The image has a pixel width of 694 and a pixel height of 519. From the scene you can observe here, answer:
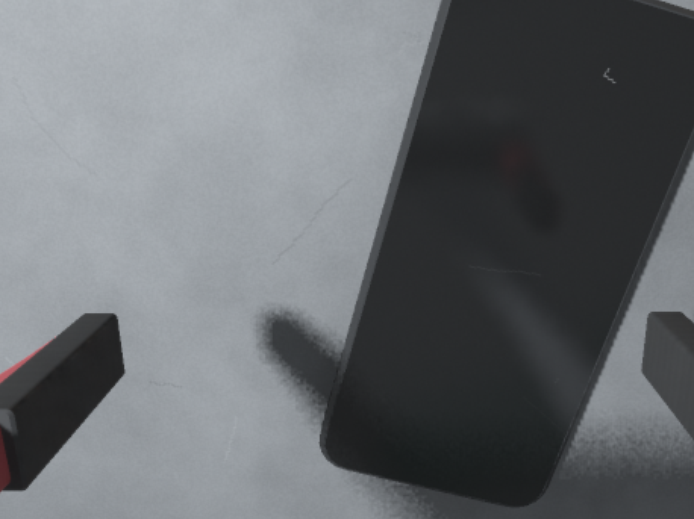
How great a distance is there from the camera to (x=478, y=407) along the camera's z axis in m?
0.202

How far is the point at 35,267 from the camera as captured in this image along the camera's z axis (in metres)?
0.204

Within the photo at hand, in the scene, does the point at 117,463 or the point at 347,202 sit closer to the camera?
the point at 347,202

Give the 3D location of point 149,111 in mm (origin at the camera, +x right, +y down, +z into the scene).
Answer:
(-53, -40, 189)

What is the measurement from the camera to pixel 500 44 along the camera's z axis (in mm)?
170

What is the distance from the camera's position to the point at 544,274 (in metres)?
0.188

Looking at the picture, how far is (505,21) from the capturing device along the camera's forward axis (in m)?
0.169

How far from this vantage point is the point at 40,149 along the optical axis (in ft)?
0.635

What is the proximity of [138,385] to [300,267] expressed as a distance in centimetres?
6.4

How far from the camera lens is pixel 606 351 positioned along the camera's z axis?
0.667 feet

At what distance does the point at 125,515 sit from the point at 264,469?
0.164ft

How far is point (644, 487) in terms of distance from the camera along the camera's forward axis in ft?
0.713

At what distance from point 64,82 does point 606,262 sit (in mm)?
154

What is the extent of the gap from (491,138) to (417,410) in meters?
0.083

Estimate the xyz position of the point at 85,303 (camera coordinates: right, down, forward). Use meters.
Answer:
(-0.076, 0.013, 0.207)
